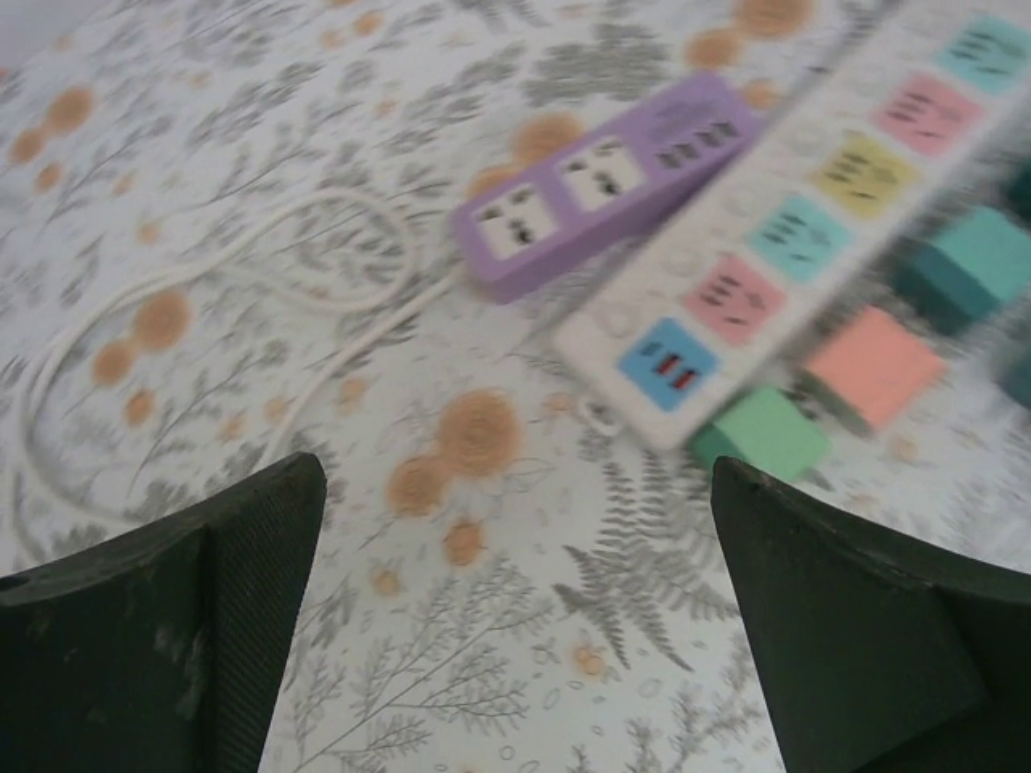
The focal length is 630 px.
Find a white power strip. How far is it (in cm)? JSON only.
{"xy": [738, 272], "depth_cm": 29.1}
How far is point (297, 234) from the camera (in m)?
0.388
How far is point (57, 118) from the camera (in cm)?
46.0
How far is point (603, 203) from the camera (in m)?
0.314
